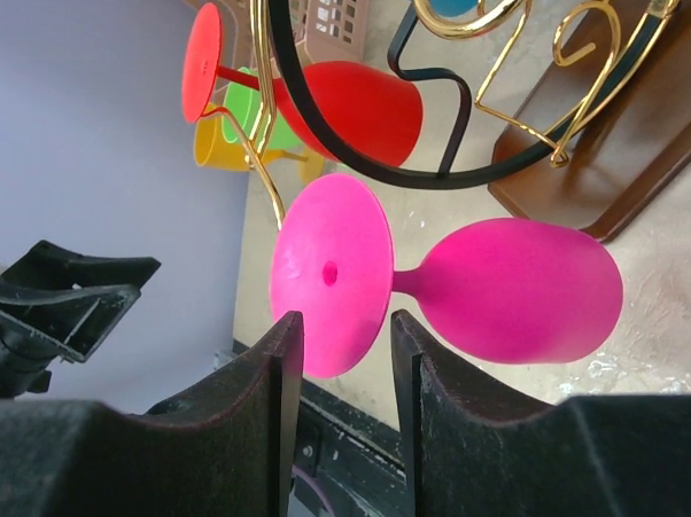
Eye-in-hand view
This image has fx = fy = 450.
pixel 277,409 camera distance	8.8 centimetres
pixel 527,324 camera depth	20.4 centimetres
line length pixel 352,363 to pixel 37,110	78.9 centimetres
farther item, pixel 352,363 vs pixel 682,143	pixel 682,143
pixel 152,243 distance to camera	79.3 centimetres
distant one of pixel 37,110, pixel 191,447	pixel 37,110
